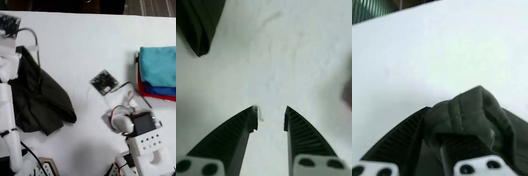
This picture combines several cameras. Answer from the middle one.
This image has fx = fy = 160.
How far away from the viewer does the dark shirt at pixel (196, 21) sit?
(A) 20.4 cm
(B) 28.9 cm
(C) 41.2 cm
A
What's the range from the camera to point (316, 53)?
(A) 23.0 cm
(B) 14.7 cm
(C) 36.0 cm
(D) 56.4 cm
A
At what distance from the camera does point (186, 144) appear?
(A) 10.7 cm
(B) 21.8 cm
B
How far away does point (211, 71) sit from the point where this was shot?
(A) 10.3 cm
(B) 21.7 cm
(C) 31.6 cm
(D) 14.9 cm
B
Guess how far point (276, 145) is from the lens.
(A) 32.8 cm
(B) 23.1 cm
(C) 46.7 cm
B
